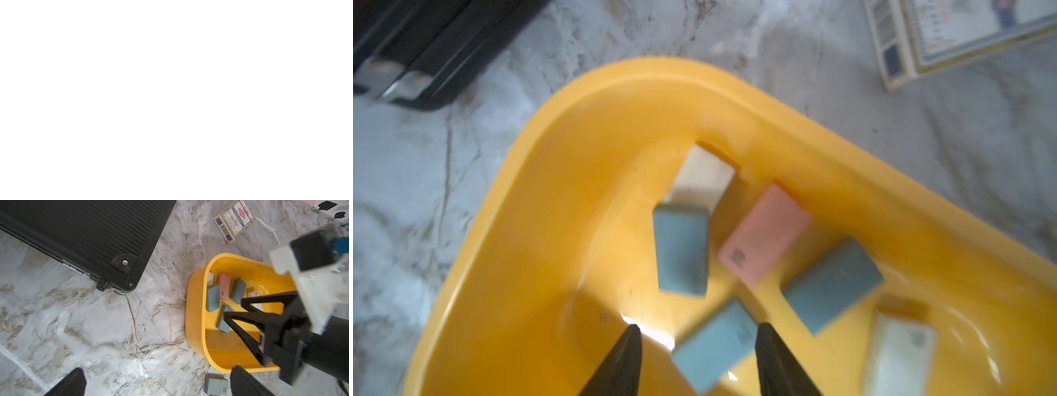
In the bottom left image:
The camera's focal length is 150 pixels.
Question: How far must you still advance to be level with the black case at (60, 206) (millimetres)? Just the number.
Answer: 118

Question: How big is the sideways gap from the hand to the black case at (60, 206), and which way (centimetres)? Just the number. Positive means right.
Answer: -10.2

